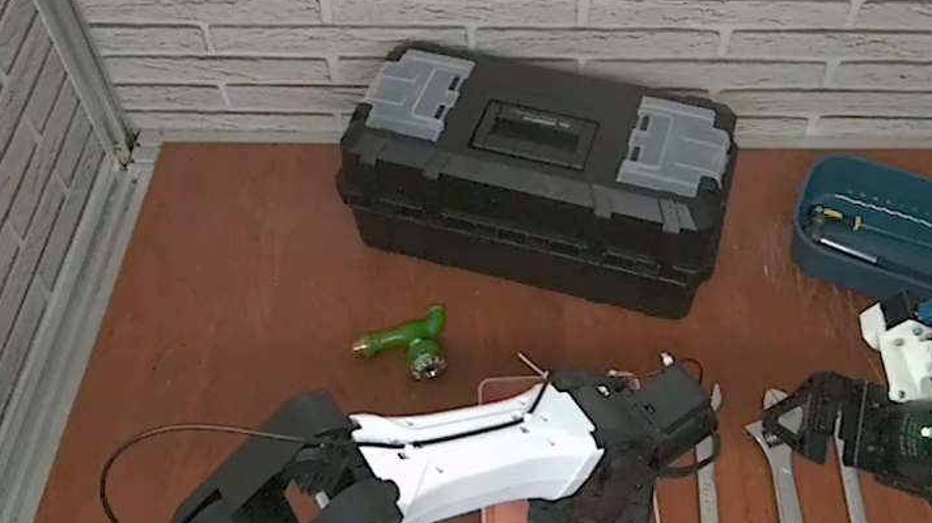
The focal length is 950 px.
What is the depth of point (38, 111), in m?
1.077
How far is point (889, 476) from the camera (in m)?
0.693
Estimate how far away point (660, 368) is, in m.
0.736
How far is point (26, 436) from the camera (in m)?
1.014
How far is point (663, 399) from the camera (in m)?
0.720
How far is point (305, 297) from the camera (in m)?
1.078
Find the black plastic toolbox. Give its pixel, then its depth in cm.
(457, 162), 97.2 cm
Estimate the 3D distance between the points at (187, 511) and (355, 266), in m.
0.601
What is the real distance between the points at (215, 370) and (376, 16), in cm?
44.5
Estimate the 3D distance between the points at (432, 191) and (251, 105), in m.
0.380
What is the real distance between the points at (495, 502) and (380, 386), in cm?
44.2
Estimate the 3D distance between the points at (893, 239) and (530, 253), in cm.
46.0
